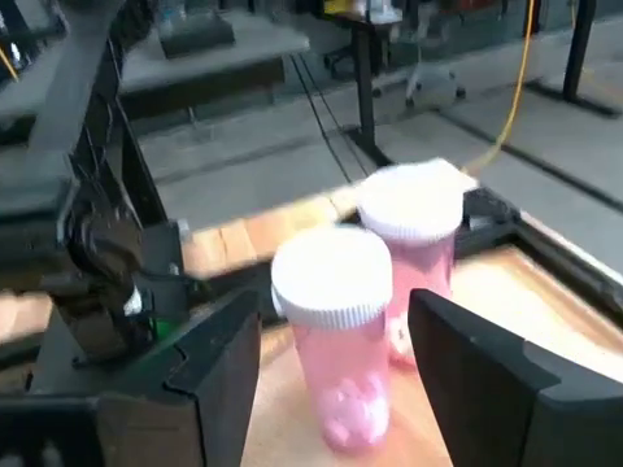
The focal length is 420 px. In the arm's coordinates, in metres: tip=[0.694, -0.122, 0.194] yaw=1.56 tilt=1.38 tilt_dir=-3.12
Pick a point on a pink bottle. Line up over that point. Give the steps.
Pink bottle: pixel (335, 340)
Spot straight below the gripper: (342, 304)
Gap right in the image ≈ -0.003 m
Gap up in the image ≈ -0.019 m
Image right, in the arm's axes = (cos(yaw), sin(yaw)) = (cos(1.56), sin(1.56)) = (0.011, 1.000)
Image up, in the arm's axes = (-sin(yaw), cos(yaw)) = (-1.000, 0.011)
Move = gap right × image right + gap up × image up = -0.003 × (0.011, 1.000) + (-0.019) × (-1.000, 0.011) = (0.019, -0.003) m
Target = tip + move = (0.694, -0.122) + (0.019, -0.003) = (0.713, -0.125) m
Length of the move = √(0.019² + (-0.003)²) = 0.019 m
Lined up to begin with (within 0.02 m)? 0.019 < 0.02, so yes
